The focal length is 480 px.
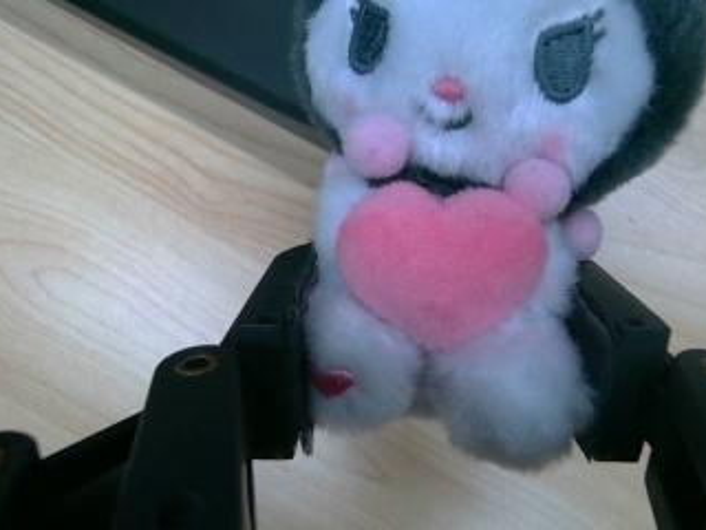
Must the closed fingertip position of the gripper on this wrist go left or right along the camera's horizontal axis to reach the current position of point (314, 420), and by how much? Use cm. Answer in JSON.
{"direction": "left", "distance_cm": 2.4}

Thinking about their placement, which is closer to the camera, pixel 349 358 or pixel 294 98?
pixel 349 358

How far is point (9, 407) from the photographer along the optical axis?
190 millimetres

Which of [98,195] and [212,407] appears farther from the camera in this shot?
[98,195]

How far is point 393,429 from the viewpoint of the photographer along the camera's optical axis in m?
0.172

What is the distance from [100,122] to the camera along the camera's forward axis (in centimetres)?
18.9

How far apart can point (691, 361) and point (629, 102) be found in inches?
1.53

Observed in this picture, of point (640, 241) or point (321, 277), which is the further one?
point (640, 241)

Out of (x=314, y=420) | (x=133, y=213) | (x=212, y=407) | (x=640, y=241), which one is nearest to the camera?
(x=212, y=407)

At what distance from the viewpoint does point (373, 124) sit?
2.81 inches

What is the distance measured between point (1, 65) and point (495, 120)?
0.682 feet

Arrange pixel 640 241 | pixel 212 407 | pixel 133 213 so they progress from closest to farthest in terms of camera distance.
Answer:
pixel 212 407 < pixel 640 241 < pixel 133 213

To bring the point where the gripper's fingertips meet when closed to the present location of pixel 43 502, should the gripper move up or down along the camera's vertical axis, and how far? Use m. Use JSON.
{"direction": "down", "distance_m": 0.022}

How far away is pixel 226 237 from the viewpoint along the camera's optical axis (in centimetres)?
18.2

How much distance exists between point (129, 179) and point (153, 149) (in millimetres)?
15

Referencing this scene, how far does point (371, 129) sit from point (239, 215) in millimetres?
120

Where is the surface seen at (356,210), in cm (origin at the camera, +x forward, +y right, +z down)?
(7.3, 0.1, -0.8)

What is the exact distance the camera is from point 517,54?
2.56 inches

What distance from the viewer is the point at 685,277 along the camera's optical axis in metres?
0.163

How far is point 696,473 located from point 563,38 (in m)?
0.060

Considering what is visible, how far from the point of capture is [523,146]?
0.069 meters

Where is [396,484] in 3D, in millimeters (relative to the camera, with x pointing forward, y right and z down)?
(172, 16, 79)

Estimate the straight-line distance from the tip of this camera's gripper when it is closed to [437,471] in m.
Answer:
0.091

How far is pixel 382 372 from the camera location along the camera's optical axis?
74 mm

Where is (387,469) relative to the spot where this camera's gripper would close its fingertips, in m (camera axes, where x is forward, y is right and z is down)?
(0.061, -0.005, 0.067)

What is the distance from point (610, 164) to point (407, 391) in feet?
0.155

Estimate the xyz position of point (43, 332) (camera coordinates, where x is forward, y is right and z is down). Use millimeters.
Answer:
(190, -117, 25)
